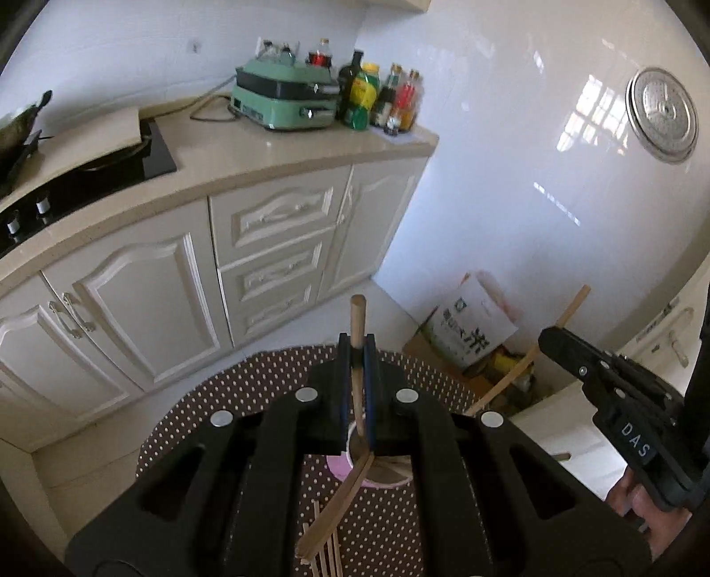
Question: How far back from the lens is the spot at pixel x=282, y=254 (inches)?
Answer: 30.6 inches

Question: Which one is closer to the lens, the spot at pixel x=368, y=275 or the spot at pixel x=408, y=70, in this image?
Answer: the spot at pixel x=408, y=70

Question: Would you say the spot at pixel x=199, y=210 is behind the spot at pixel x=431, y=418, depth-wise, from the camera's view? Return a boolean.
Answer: true

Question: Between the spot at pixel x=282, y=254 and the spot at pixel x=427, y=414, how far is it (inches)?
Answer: 29.7 inches

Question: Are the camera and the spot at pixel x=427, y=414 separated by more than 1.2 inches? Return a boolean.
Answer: true

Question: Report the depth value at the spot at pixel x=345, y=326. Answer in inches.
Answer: 49.1 inches

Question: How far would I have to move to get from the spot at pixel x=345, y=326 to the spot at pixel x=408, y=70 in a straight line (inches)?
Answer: 43.9 inches

